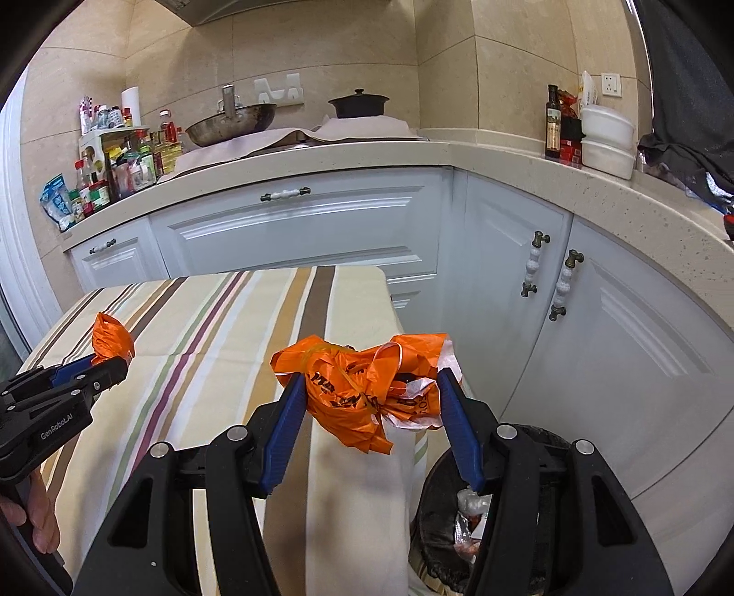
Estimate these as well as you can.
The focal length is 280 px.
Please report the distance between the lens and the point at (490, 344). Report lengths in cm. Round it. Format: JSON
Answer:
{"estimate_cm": 60}
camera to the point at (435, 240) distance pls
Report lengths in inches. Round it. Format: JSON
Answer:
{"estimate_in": 29}
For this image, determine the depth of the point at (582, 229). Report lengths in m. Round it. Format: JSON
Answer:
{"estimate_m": 0.29}
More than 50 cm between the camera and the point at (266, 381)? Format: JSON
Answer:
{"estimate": false}
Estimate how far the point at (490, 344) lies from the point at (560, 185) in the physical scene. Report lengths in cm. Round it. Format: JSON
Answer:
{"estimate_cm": 40}
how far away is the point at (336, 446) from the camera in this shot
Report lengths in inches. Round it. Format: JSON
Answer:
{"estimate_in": 7}
